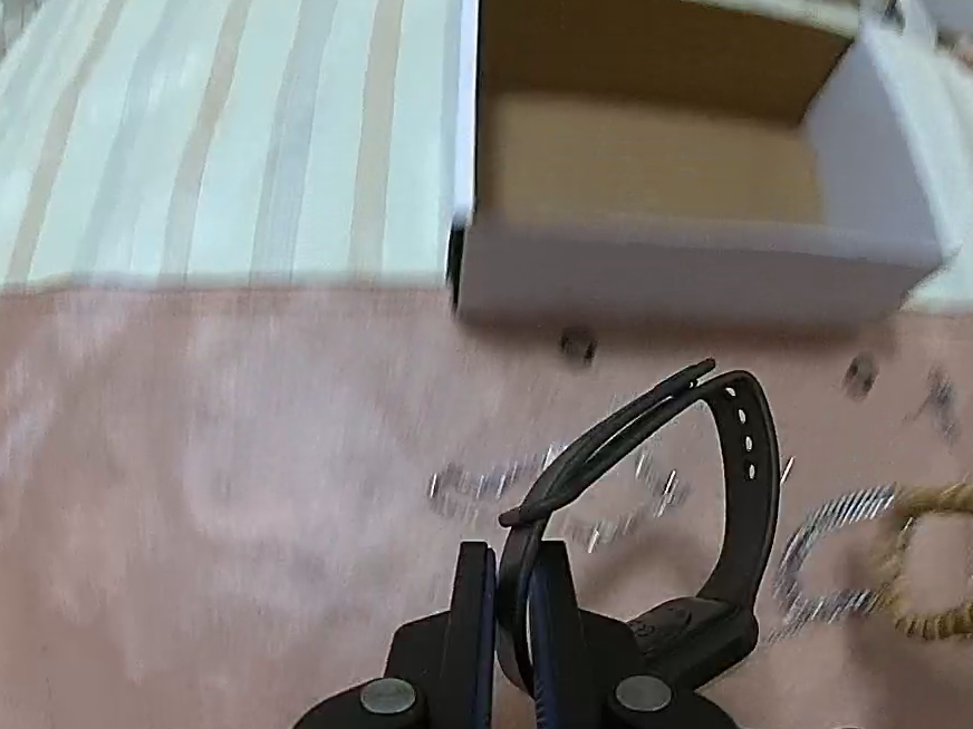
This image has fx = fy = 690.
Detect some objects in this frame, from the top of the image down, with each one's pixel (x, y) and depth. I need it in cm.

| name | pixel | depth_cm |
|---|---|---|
| silver earring | [940, 401] | 26.9 |
| silver chain bracelet | [455, 493] | 23.6 |

